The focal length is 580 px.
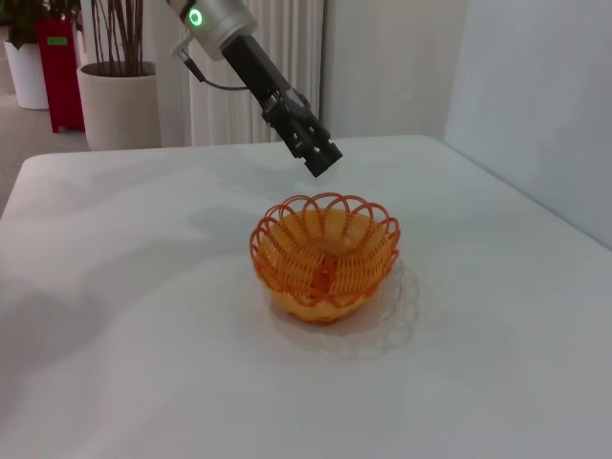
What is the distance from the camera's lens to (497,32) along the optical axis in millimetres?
753

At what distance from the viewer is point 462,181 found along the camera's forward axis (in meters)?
0.755

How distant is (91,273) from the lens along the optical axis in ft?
1.697

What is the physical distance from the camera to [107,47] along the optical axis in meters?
2.103

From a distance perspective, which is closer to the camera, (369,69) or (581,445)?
(581,445)

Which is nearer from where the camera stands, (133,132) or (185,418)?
(185,418)

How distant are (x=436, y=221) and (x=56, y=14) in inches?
95.05

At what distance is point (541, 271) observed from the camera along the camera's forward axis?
0.557m

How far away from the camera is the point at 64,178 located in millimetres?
706

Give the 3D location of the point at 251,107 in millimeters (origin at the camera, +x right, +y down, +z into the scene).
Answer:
(-183, -374, 1763)

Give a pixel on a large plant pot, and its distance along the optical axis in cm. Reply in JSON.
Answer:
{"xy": [118, 100], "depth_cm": 193.1}

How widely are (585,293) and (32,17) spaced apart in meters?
2.630

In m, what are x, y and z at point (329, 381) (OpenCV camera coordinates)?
(0.012, 0.106, 0.407)

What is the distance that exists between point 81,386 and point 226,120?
4.761ft

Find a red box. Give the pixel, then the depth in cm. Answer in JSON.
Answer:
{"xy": [60, 67], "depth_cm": 261.7}

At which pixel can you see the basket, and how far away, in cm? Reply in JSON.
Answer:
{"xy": [325, 252], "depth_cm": 51.1}

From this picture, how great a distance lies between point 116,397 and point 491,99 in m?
0.608

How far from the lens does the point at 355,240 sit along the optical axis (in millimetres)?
515

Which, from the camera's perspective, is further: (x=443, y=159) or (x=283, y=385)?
(x=443, y=159)

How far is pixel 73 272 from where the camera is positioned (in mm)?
519
